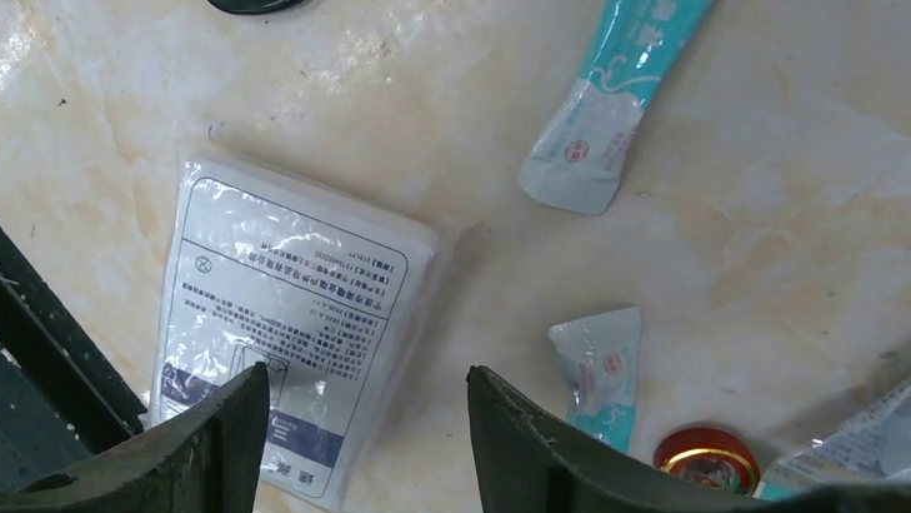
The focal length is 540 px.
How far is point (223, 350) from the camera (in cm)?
15.2
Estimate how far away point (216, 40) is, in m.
0.14
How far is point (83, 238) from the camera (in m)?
0.18
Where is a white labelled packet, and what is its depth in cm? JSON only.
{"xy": [301, 274], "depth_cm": 13.8}
